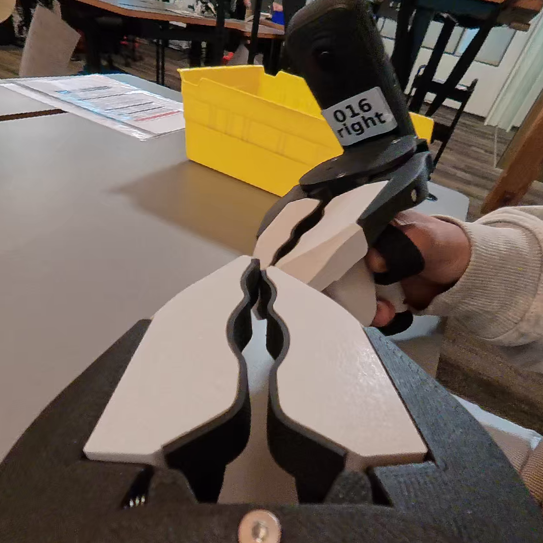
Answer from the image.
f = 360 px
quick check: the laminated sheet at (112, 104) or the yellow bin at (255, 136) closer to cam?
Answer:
The yellow bin
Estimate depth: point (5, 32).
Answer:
378.1 centimeters
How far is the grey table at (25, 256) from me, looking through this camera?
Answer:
27.4 centimeters
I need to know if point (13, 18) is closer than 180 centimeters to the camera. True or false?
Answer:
False
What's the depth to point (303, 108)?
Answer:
56.9 centimeters
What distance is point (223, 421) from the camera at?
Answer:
6.8 centimeters
